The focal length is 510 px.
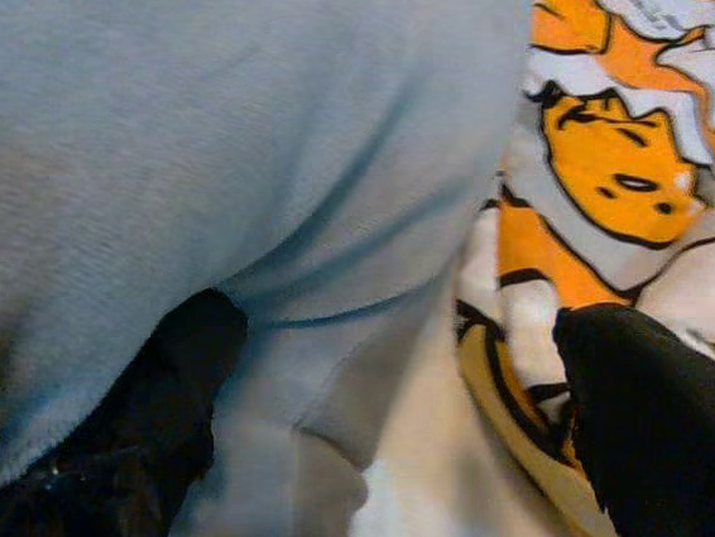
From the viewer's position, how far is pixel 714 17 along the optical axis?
509mm

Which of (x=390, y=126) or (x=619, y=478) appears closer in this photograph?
(x=619, y=478)

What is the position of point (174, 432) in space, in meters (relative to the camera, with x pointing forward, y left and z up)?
(0.067, 0.024, -0.022)

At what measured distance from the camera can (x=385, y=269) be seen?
0.135 meters

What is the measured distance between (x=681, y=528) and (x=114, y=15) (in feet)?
0.312

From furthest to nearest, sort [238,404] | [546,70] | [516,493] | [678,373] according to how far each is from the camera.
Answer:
[546,70] → [516,493] → [238,404] → [678,373]

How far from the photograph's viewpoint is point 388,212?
116 mm

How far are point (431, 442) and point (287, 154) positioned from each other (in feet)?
0.442

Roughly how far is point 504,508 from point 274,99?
159 millimetres

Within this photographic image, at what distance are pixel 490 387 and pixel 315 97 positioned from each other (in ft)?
0.428

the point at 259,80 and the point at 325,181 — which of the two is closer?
the point at 259,80

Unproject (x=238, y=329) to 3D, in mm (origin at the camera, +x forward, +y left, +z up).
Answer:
(95, 22, -11)

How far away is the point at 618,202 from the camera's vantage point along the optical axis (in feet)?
0.929

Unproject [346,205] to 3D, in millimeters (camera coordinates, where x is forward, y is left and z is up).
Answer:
(107, 2, 13)

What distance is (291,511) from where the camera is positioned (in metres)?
0.136

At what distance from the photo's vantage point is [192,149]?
0.209 ft

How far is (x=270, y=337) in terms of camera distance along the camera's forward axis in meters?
0.141

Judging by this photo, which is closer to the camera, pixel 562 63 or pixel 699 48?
pixel 562 63

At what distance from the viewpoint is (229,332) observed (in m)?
0.091

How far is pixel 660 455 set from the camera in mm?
70

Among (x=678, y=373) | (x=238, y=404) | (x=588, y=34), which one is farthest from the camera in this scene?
(x=588, y=34)

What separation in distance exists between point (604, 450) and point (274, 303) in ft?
0.250

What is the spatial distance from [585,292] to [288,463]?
0.162 meters
